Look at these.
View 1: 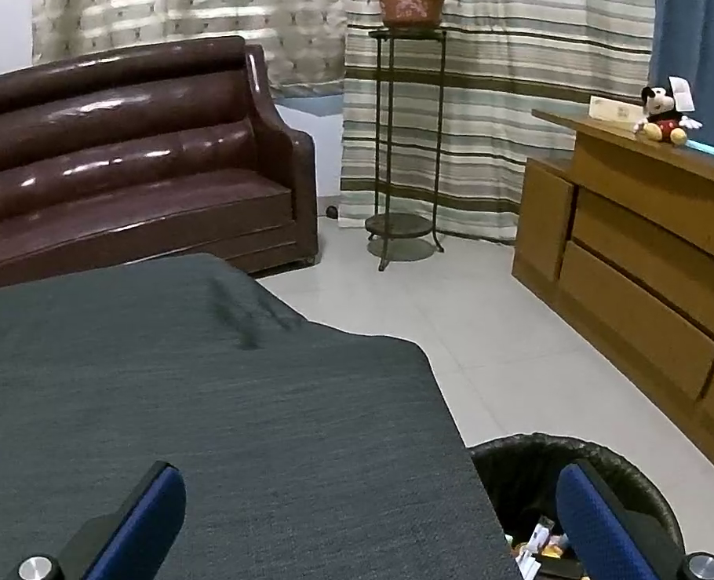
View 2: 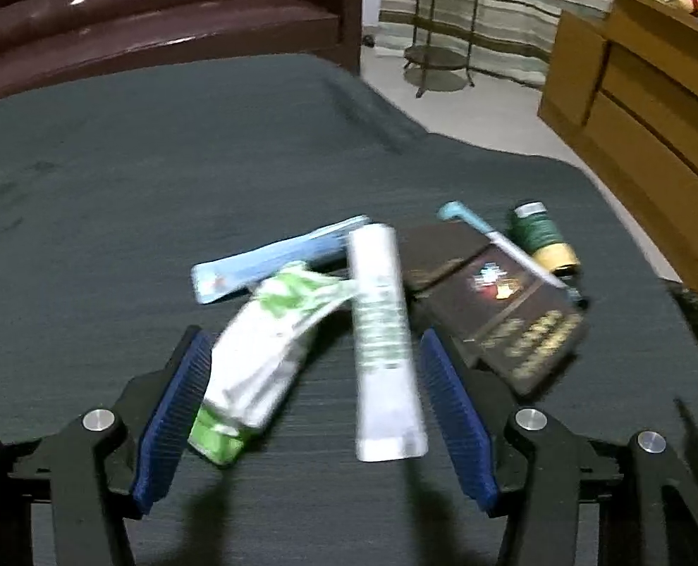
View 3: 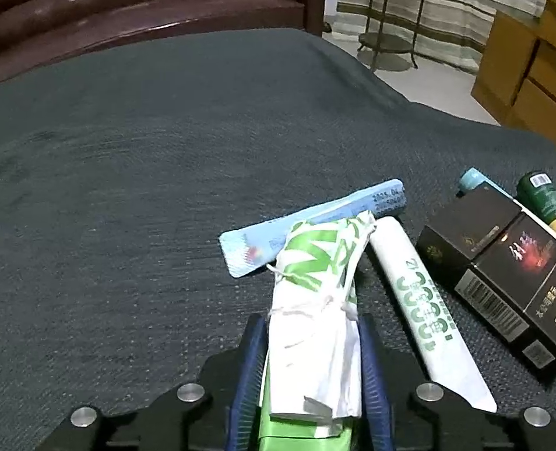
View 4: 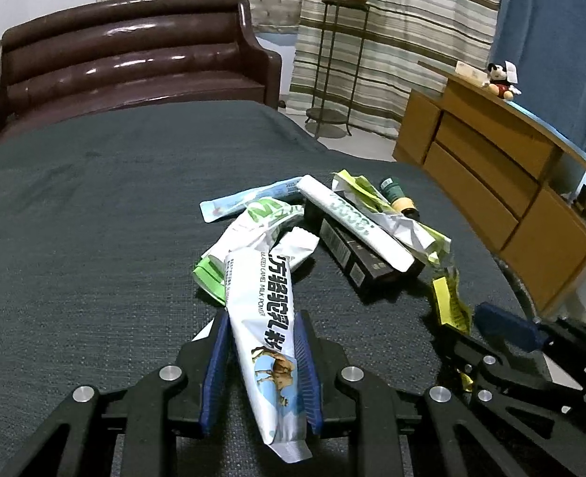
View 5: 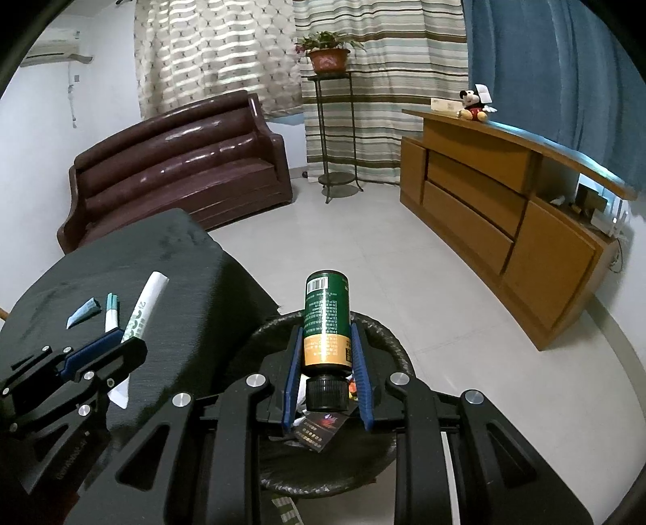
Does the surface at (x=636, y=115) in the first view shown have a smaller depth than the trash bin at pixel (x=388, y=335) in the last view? no
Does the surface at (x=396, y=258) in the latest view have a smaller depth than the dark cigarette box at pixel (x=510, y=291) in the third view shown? no
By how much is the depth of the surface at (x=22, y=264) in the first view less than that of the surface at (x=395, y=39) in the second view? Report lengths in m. 0.57 m
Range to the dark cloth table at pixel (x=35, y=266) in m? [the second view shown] about 0.20 m
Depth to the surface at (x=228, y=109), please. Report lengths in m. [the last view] about 1.67 m
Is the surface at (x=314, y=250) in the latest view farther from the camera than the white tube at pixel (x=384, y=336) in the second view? yes
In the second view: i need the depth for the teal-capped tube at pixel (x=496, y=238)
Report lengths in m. about 0.21 m
